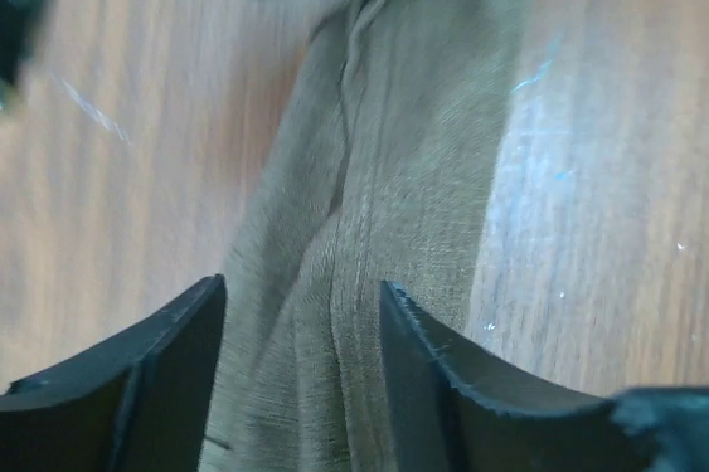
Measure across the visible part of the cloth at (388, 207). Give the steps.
True size ≈ 9.0 cm
Edge pixels: (261, 181), (481, 226)
Size in pixels = √((481 − 261)² + (226 − 181)²) = 225 px
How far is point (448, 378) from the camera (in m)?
0.078
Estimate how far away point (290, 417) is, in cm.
18.5
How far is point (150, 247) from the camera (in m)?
0.213
